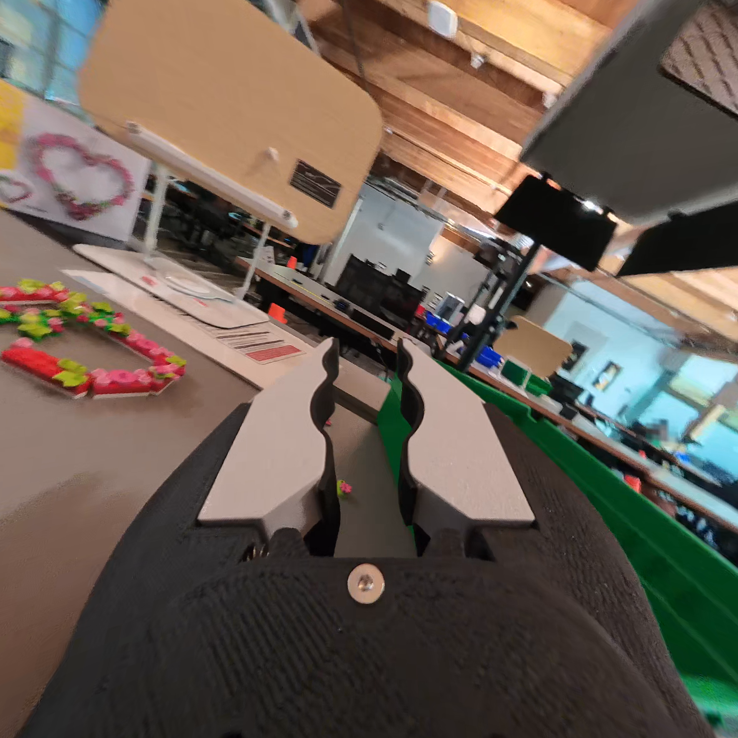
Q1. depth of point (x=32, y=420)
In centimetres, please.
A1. I'd say 17.1 centimetres.

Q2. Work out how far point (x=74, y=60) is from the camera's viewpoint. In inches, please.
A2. Depth: 189.1 inches.

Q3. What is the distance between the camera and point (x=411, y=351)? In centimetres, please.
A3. Around 12.1 centimetres.

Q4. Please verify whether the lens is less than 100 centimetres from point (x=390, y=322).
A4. no

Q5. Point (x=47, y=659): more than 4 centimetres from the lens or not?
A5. yes

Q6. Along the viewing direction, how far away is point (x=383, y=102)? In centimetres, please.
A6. Close to 493.5 centimetres.

